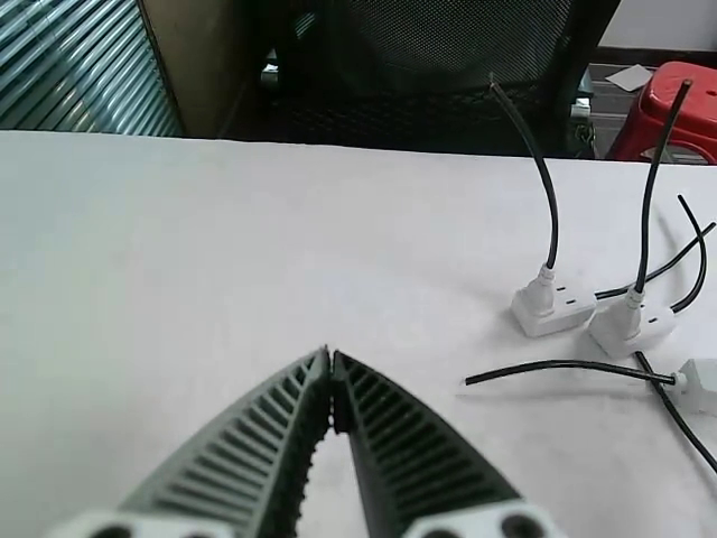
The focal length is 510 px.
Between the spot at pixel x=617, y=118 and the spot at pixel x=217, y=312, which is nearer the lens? the spot at pixel x=217, y=312
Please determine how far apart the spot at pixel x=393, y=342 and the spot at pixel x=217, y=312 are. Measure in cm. around 11.0 centimetres
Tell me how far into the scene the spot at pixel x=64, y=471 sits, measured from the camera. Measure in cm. around 25.9 centimetres
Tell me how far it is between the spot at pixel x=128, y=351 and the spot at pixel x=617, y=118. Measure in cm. around 162.5 centimetres
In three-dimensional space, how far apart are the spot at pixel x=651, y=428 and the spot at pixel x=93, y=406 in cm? around 30.2 centimetres
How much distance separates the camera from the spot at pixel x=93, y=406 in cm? around 27.9 centimetres
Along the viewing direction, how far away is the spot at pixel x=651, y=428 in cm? around 27.4 centimetres
